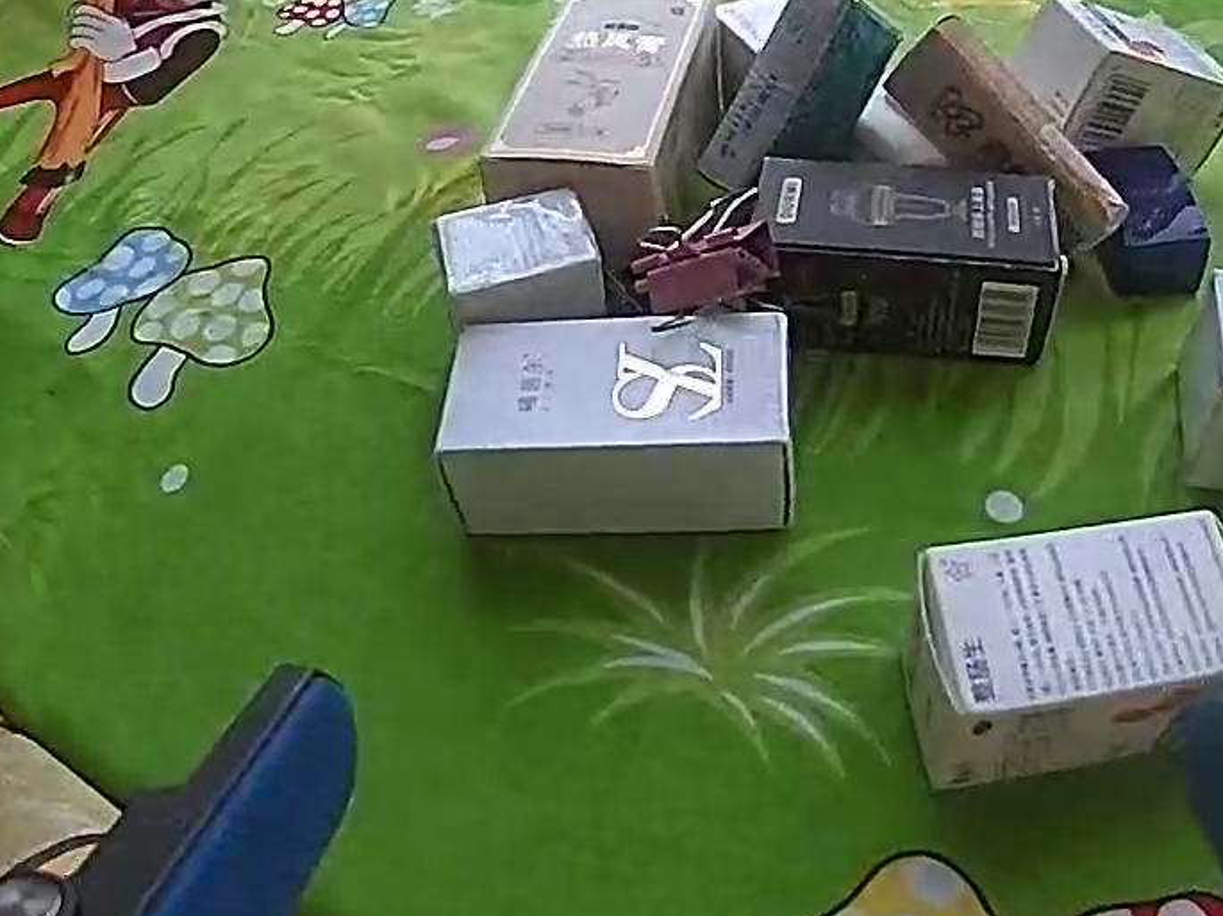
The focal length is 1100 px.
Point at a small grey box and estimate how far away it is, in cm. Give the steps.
Position in the image: (518, 258)
Edge pixels: (443, 276), (598, 250)
Apparent size = sqrt((598 - 443)^2 + (276 - 250)^2) = 157 px
True size ≈ 4.1 cm
Depth = focal length * true size / apparent size = 1100 * 4.1 / 157 = 28.7 cm
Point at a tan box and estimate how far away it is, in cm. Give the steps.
Position in the image: (1000, 124)
Edge pixels: (912, 47), (1104, 239)
Apparent size = sqrt((1104 - 912)^2 + (239 - 47)^2) = 272 px
True size ≈ 8.0 cm
Depth = focal length * true size / apparent size = 1100 * 8.0 / 272 = 32.4 cm
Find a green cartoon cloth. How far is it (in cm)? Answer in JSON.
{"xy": [331, 507], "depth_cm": 27.9}
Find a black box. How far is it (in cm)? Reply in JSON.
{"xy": [915, 261], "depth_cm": 28.5}
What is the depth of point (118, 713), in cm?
23.5
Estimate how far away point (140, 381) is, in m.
0.307
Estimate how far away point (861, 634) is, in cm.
25.4
